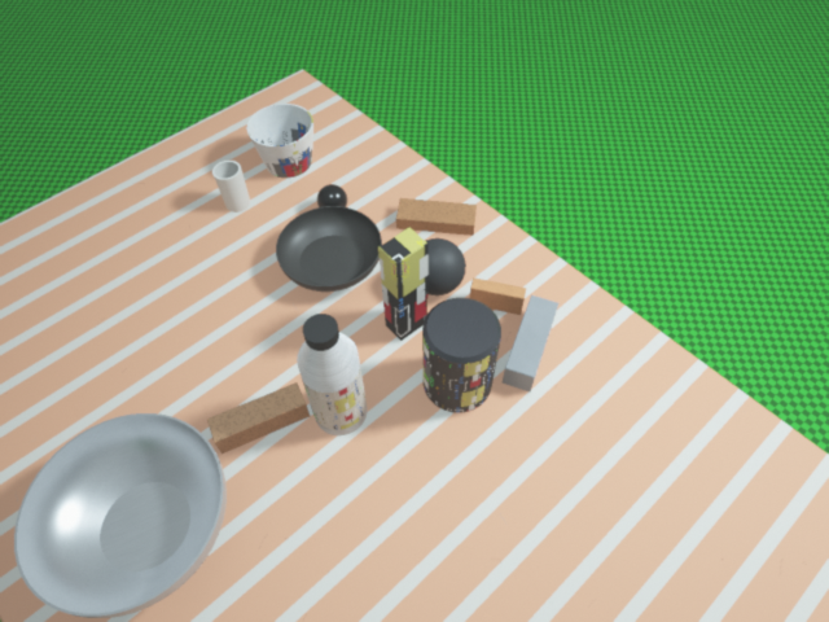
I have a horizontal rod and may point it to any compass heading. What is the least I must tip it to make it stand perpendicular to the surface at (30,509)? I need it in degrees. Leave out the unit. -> 7
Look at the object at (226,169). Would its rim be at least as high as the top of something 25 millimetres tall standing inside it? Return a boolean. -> True
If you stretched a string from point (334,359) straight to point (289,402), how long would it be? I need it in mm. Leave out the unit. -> 117
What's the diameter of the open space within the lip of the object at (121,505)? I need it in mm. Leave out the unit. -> 171
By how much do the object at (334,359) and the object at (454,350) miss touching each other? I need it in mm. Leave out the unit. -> 63
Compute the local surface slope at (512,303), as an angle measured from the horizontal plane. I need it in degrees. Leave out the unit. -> 89
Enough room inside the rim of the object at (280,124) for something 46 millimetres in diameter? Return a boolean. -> True
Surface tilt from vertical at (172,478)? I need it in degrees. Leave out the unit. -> 63
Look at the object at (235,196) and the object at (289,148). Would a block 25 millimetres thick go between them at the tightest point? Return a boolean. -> True
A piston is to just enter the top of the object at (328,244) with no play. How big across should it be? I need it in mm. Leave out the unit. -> 123
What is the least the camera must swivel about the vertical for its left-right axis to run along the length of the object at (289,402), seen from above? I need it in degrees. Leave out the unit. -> 26
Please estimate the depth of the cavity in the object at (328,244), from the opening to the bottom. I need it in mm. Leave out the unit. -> 28
